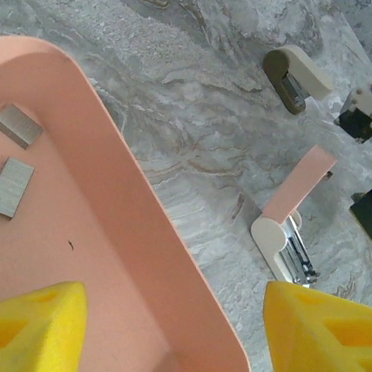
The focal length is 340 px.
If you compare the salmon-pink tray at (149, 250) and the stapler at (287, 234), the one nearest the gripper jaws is the salmon-pink tray.
